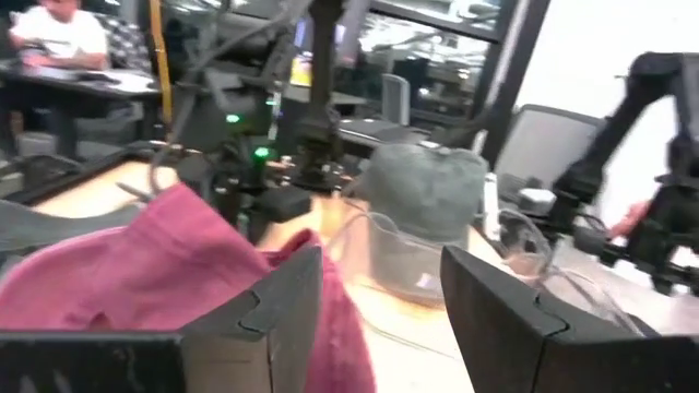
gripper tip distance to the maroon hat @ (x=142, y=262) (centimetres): 18.1
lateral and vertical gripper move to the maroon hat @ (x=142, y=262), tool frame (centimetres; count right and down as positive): (-14.2, 5.7)
